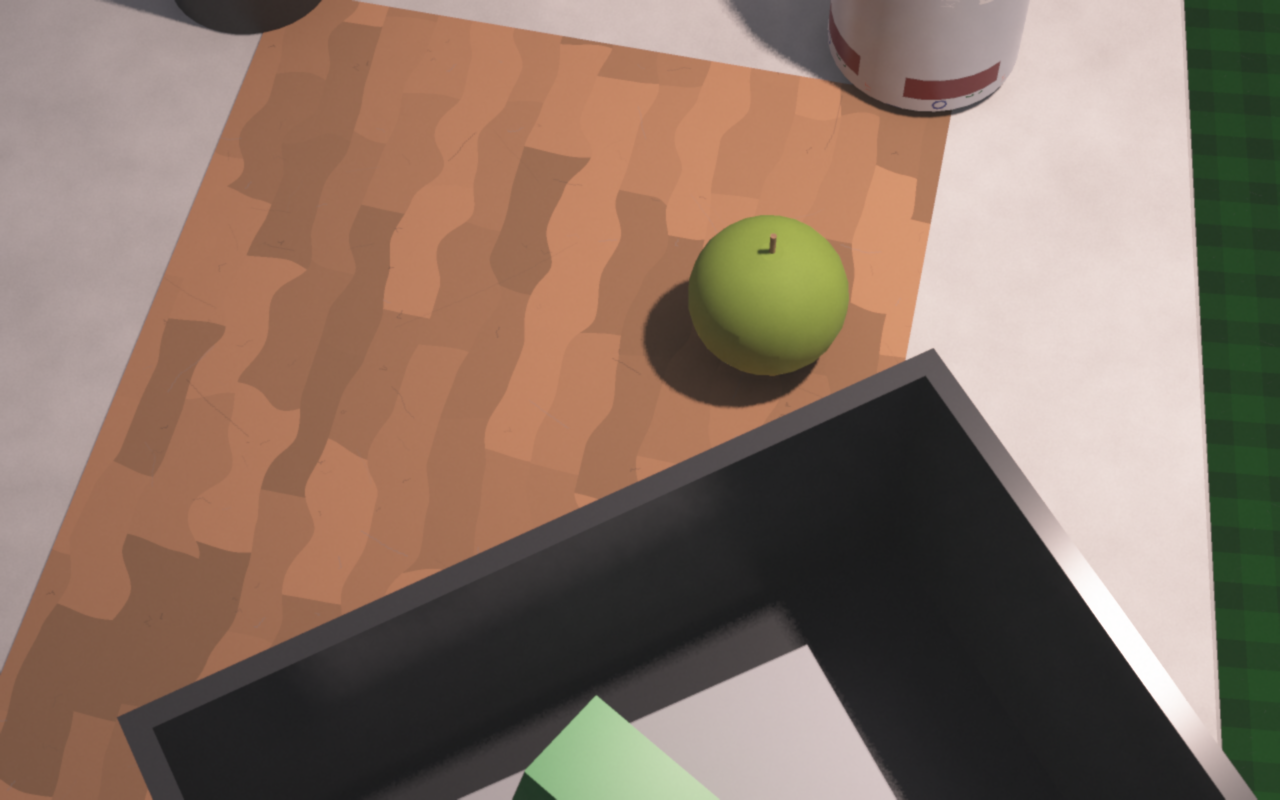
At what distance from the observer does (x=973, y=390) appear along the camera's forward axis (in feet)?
2.99

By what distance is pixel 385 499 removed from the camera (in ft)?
2.89

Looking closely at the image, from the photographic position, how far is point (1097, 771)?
77.3 cm

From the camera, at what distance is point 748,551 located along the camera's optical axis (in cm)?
81.3

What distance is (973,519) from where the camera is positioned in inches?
30.86

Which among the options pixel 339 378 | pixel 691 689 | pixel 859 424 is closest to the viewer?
pixel 859 424

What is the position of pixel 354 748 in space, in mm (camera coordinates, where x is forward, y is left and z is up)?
(781, 100, -121)

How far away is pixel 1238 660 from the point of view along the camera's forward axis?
65.94 inches

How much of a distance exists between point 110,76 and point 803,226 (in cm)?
32.9

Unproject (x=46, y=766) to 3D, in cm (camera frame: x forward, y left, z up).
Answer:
(82.1, 21.7, -13.4)

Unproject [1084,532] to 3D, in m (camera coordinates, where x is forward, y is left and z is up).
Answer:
(0.876, -0.174, -0.052)

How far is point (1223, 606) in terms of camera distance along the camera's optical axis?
1.70 m

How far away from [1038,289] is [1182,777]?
282 mm

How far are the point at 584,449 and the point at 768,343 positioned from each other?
0.09m

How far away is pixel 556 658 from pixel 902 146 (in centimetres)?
30.4

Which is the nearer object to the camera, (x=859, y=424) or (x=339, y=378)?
(x=859, y=424)

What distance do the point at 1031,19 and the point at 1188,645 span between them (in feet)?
1.04

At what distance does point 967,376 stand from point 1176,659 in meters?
0.14

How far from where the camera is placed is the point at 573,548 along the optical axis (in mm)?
743

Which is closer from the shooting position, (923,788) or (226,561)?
(923,788)

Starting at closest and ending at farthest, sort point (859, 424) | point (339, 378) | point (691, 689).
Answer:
point (859, 424) < point (691, 689) < point (339, 378)

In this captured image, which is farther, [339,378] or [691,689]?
[339,378]

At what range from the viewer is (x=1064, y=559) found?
28.83 inches
